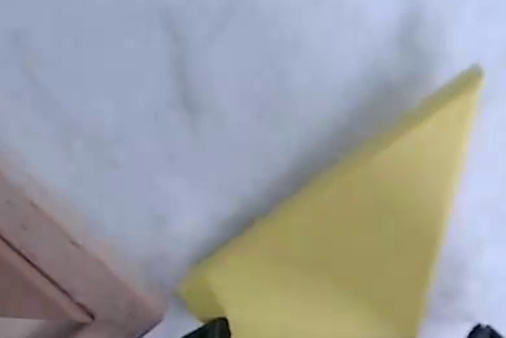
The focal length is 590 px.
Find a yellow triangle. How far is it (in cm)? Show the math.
Pixel: (353, 258)
Endpoints: (240, 234), (432, 286)
Size in pixels = sqrt((432 - 240)^2 + (286 - 234)^2) = 199 px
Actual size ≈ 4.2 cm
Depth = focal length * actual size / size in pixels = 590 * 4.2 / 199 = 12.5 cm
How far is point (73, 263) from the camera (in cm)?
12.7
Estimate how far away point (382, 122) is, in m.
0.114
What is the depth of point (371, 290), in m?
0.125
